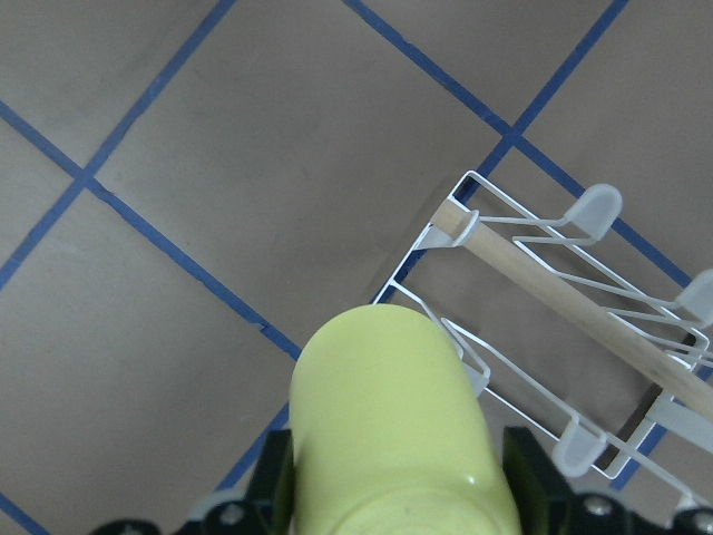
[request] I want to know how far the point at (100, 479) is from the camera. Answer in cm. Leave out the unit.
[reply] 40.7
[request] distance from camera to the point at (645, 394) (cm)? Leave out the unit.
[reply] 40.4
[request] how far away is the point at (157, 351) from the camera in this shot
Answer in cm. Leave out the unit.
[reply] 40.7
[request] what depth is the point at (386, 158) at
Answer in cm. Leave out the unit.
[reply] 40.5
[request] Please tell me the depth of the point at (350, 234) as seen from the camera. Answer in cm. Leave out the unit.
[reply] 40.6
